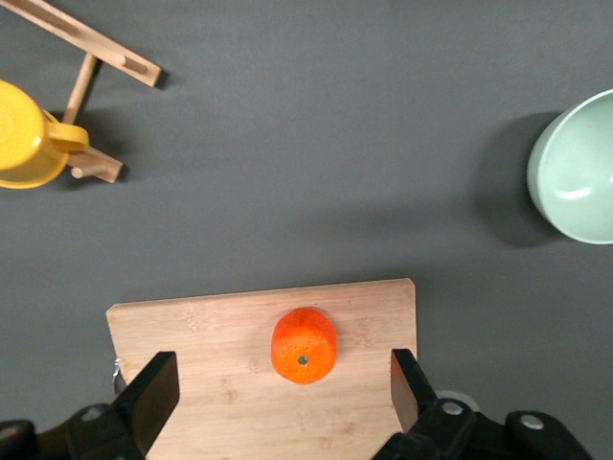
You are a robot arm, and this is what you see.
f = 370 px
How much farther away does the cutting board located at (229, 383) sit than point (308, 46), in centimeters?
7.5 cm

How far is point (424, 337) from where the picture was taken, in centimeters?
41.8 cm

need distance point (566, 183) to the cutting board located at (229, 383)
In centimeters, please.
41.5 cm

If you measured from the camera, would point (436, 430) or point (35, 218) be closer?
point (436, 430)

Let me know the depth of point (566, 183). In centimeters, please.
36.8 cm

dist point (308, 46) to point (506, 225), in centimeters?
26.8 cm

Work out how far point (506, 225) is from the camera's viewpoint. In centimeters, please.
38.6 cm

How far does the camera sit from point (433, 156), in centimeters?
36.9 cm

